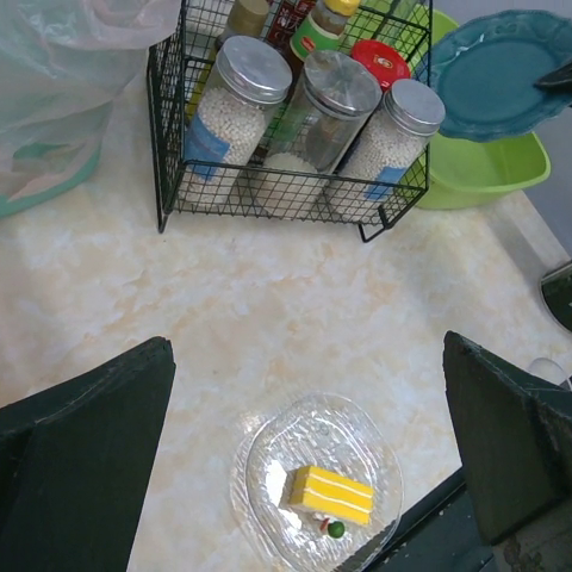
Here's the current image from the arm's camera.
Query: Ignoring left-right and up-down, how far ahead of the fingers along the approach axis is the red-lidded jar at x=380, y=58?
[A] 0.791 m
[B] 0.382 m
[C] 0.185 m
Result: B
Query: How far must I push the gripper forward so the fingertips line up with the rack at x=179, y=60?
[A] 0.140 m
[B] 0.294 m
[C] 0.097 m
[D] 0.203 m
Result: B
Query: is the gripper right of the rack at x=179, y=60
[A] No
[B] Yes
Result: B
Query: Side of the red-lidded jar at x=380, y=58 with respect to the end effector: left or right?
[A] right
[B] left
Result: A
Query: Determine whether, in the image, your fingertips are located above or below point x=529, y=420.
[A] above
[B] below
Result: A
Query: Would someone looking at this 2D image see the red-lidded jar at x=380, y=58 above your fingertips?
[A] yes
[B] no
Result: A
